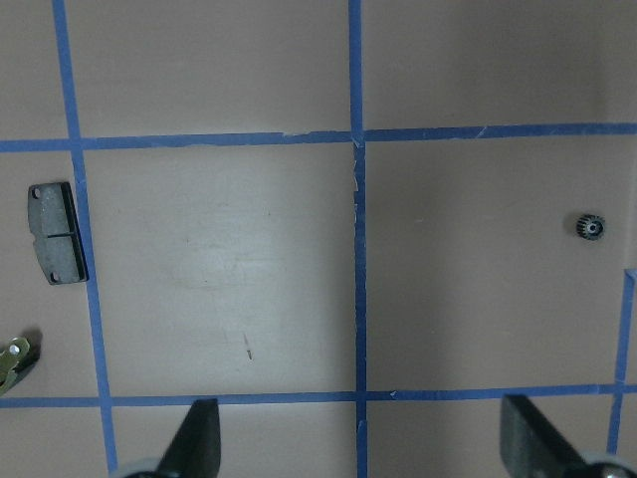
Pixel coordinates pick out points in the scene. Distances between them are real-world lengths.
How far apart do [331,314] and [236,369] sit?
0.104 metres

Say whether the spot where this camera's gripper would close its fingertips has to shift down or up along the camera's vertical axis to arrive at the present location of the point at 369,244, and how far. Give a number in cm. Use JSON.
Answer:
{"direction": "up", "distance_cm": 5.4}

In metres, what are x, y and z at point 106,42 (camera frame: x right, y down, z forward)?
(-0.176, -0.163, 0.378)

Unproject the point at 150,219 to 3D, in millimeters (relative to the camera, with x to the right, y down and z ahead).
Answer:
(-149, -19, 404)

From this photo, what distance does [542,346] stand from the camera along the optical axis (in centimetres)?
42.4

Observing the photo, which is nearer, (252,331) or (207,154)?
(207,154)

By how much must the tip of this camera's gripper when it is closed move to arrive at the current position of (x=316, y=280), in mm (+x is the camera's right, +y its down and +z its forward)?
(-17, -22, 254)

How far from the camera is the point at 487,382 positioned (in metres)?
0.432

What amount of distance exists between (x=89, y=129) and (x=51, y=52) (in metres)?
0.068

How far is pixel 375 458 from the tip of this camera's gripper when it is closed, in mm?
328

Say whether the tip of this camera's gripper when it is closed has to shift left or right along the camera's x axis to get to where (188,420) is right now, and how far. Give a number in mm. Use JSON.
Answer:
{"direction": "left", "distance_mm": 49}

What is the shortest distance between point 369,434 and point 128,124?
1.168ft

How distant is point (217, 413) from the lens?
0.472 ft

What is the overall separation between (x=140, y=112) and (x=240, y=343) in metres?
0.220

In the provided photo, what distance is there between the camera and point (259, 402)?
17.20 inches

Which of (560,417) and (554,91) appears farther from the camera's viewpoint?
(560,417)

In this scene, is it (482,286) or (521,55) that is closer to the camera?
(521,55)

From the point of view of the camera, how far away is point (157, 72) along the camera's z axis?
1.253 feet

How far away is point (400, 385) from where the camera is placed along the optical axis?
43.3 centimetres

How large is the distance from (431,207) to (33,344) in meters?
0.383

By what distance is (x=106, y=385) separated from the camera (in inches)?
17.08

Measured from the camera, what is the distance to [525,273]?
41.2cm

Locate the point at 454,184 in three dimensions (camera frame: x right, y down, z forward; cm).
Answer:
(11.5, -4.8, 39.8)

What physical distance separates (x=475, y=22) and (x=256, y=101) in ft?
0.621

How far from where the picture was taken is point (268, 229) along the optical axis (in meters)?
0.406
